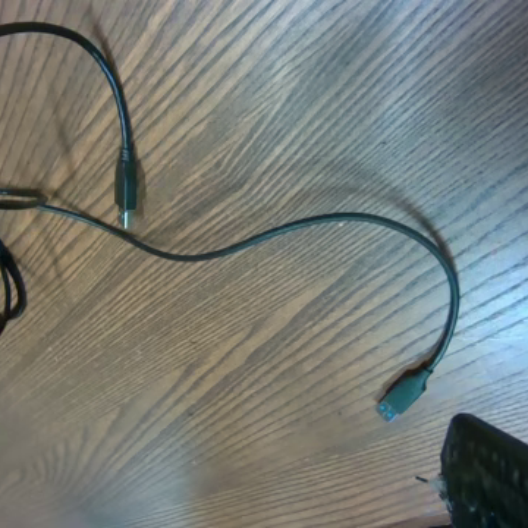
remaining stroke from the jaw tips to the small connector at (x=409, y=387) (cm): 15
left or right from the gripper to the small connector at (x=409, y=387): right
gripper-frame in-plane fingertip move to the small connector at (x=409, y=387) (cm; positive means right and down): 11, 11
